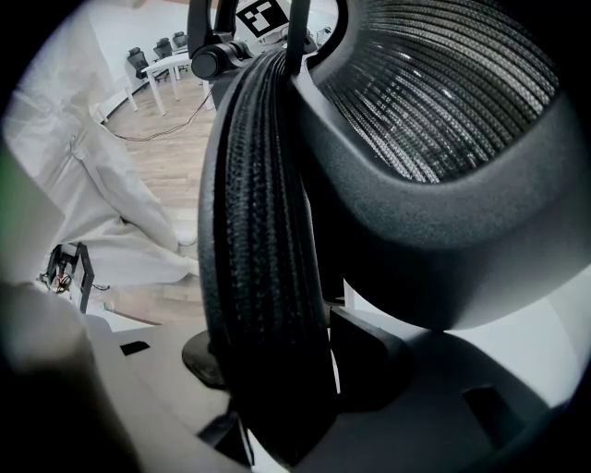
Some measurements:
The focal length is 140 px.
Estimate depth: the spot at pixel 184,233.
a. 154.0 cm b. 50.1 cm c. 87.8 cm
c
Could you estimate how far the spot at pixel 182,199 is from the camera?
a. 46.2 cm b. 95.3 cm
b
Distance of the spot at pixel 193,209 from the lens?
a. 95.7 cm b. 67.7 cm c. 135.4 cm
a
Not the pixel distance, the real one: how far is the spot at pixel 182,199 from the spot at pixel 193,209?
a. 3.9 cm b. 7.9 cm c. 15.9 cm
c
